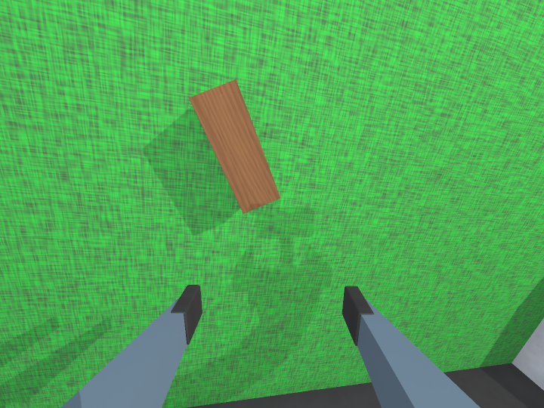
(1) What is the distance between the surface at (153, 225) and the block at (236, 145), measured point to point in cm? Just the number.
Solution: 17.8
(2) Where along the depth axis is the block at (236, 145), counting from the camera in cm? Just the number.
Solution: 22.7
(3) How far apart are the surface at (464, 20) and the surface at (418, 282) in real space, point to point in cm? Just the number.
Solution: 43.7
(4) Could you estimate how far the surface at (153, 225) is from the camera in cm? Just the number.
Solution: 31.3
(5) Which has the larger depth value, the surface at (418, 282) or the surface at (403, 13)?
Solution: surface at (418, 282)
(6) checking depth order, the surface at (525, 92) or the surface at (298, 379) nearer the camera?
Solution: surface at (525, 92)
